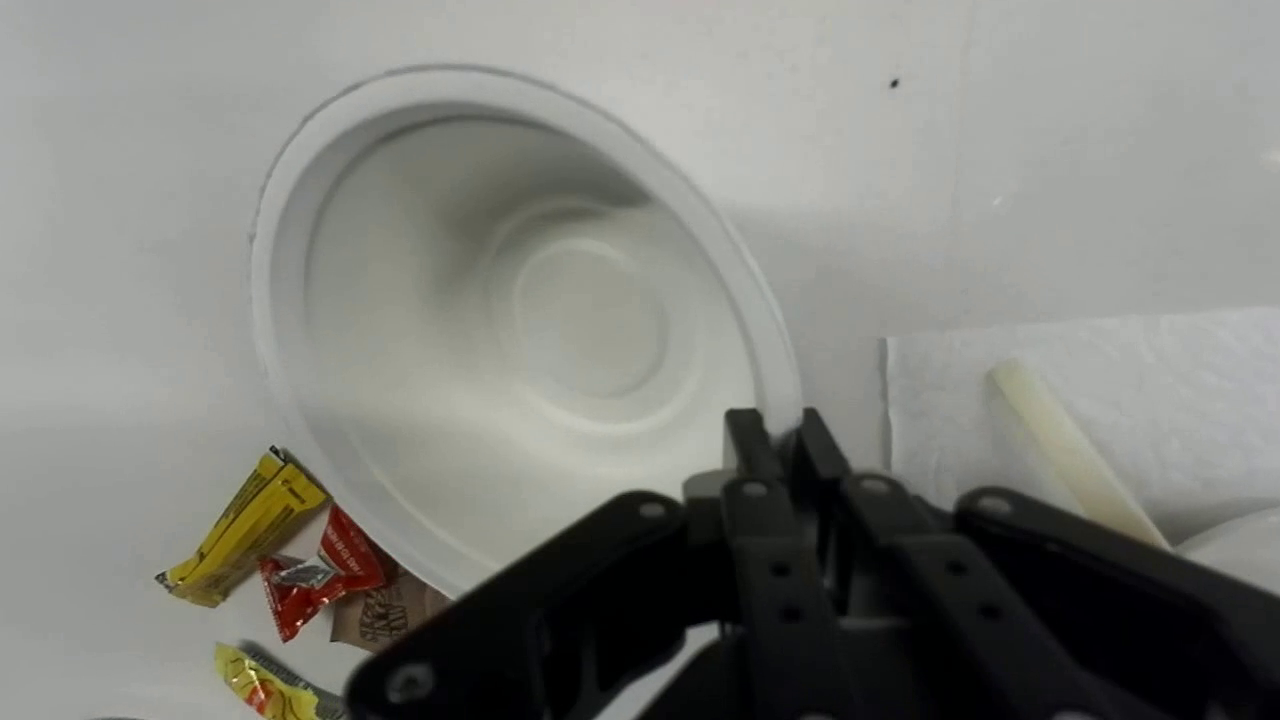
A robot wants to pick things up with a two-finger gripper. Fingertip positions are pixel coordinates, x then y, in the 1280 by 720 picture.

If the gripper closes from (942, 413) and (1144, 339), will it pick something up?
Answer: No

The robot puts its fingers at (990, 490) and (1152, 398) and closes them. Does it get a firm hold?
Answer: Yes

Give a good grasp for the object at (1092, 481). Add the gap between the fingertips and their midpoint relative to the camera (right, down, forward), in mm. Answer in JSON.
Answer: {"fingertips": [[1004, 466], [1116, 404]], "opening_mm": 33, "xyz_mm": [115, 20, 203]}

